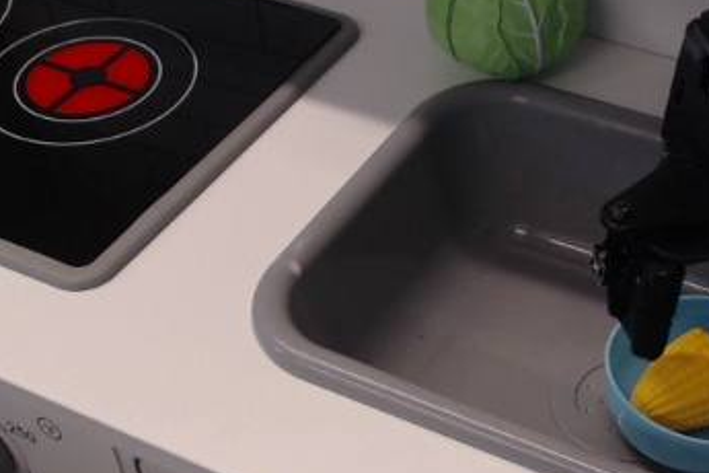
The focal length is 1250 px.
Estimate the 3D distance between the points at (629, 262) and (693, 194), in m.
0.029
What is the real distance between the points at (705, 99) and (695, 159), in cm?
2.2
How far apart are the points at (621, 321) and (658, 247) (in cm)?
5.0
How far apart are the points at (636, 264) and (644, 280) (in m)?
0.007
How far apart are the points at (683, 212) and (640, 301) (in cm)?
3.2
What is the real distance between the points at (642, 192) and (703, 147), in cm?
2.4
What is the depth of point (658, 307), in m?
0.409
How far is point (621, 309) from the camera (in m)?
0.442
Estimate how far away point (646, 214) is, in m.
0.390
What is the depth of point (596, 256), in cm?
40.4
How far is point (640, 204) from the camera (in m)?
0.393
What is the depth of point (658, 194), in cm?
39.7
